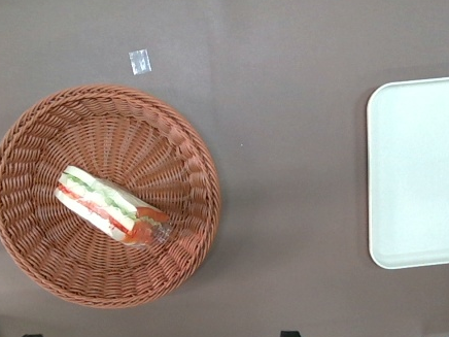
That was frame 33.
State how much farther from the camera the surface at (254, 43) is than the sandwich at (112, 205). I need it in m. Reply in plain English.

About 0.095 m further away.

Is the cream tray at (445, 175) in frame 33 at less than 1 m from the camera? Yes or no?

Yes

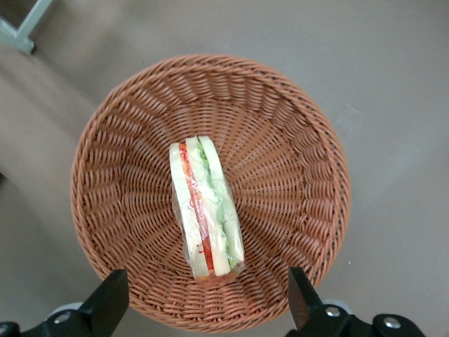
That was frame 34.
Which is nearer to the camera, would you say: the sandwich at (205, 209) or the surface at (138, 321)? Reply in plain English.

The sandwich at (205, 209) is nearer.

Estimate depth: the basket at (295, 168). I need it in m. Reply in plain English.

Somewhere near 0.319 m.

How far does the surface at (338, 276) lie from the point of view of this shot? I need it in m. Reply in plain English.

0.342 m, roughly.

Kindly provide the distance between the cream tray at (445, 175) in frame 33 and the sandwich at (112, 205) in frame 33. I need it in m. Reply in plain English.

0.461 m

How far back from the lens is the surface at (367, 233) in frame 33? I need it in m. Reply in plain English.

0.592 m or so.

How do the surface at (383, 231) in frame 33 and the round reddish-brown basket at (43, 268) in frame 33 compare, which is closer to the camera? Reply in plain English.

The round reddish-brown basket at (43, 268) in frame 33, I think.

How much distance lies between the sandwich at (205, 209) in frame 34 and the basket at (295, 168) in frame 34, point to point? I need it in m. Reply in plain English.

Close to 0.130 m.

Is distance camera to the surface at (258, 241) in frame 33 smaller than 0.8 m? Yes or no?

Yes

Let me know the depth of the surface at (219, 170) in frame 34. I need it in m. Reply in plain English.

The depth is 0.274 m.

